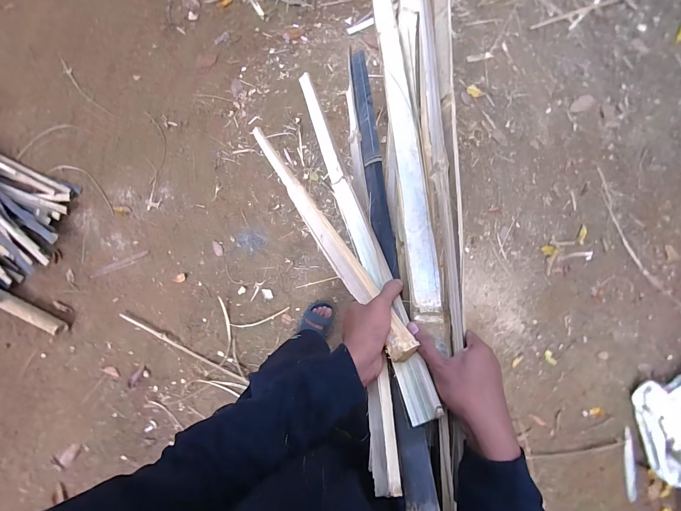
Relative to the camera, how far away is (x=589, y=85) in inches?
62.57

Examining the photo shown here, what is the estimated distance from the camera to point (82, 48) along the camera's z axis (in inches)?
55.14

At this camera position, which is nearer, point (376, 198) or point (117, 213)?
point (376, 198)

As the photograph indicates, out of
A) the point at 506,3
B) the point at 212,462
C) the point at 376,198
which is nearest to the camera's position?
the point at 212,462

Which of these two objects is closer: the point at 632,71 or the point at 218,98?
the point at 218,98

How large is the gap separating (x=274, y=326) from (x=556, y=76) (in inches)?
72.62

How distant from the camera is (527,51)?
5.110 feet

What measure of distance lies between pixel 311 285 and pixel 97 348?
908mm

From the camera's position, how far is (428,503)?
0.313 meters

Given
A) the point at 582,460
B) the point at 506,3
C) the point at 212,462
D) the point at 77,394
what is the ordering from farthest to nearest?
the point at 506,3
the point at 582,460
the point at 77,394
the point at 212,462

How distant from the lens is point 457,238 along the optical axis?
423 millimetres

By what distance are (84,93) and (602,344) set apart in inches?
103.62

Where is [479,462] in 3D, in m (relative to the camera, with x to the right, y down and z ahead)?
(0.130, 0.193, 0.292)

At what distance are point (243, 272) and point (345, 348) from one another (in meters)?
1.091

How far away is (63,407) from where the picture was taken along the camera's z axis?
1.259m

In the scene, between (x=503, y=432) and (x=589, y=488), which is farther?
(x=589, y=488)

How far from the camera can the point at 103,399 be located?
4.188 feet

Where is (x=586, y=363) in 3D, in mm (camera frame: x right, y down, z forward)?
(1145, 502, 1455)

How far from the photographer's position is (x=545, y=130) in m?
1.543

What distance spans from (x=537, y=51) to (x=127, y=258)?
217.1 centimetres

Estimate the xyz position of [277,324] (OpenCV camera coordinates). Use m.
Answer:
(-0.268, 0.294, 1.337)

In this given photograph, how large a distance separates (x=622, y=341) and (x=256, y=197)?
1836 mm

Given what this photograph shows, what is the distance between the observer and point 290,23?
1519 millimetres
